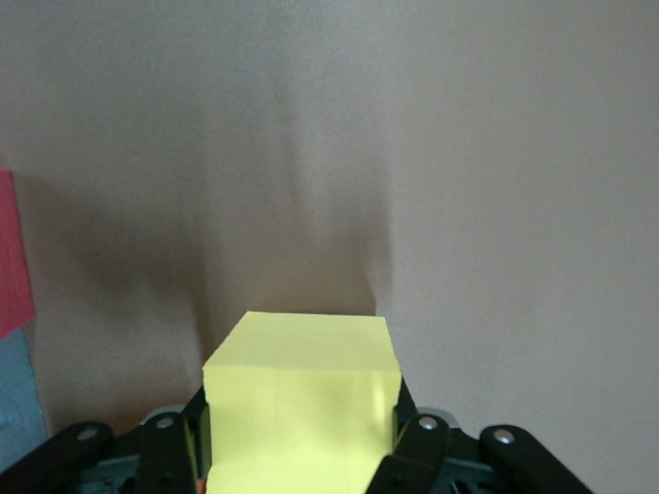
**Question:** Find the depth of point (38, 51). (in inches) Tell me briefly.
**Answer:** The camera is separated from point (38, 51) by 5.8 inches.

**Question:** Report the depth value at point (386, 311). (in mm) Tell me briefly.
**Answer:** The distance between the lens and point (386, 311) is 185 millimetres.

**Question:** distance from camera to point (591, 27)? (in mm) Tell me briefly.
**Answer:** The estimated depth of point (591, 27) from the camera is 173 millimetres.

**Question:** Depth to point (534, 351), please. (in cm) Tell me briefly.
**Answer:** Point (534, 351) lies at roughly 20.1 centimetres from the camera.

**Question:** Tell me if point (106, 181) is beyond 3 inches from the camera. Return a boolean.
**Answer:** True

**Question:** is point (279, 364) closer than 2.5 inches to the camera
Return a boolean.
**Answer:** False

